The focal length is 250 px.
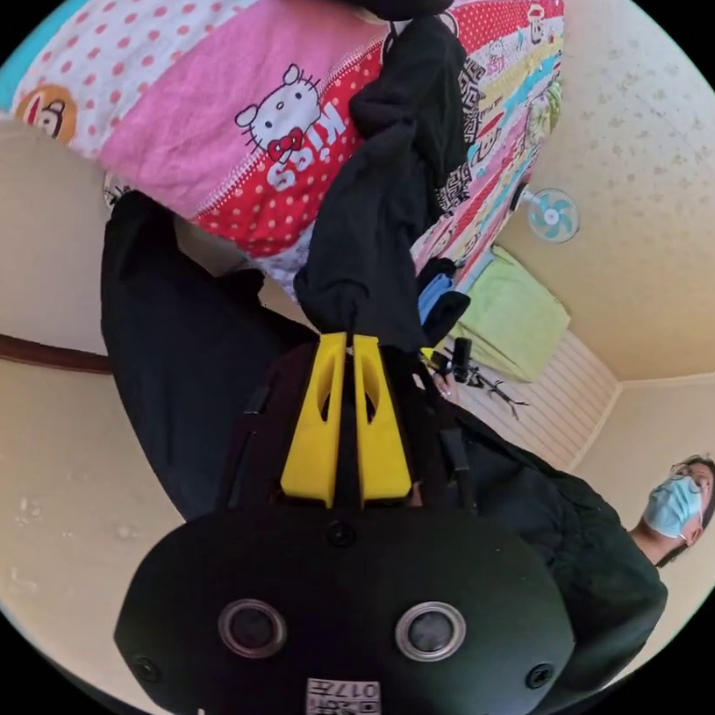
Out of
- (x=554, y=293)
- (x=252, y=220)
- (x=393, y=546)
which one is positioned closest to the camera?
(x=393, y=546)

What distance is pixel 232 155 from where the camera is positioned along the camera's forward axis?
0.507 ft

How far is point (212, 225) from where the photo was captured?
21.2 cm

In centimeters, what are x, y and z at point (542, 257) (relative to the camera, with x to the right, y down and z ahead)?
(178.5, -92.8, 185.8)

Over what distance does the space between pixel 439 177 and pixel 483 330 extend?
2196mm

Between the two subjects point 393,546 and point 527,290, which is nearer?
point 393,546

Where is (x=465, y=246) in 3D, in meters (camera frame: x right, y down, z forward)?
(0.505, -0.506, 1.013)

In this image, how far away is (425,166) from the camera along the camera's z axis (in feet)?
1.152

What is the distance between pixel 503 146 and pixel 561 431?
293.5 cm

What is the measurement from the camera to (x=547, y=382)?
90.92 inches

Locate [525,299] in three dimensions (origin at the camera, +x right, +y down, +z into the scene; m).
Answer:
(1.751, -0.575, 2.173)

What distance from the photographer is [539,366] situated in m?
2.211

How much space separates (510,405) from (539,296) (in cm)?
121.8

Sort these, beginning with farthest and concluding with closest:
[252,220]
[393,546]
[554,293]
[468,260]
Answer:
[554,293]
[468,260]
[252,220]
[393,546]

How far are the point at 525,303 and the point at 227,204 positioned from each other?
2.760 metres

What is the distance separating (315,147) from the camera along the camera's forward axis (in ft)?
0.659

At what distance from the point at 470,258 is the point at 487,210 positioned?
14.29 inches

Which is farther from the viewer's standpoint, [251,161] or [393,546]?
[251,161]

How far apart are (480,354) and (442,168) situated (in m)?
2.367

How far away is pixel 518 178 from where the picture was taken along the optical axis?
1048 mm

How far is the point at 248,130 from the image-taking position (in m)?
0.143

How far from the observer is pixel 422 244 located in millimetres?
626

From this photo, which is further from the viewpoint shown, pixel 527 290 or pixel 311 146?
pixel 527 290
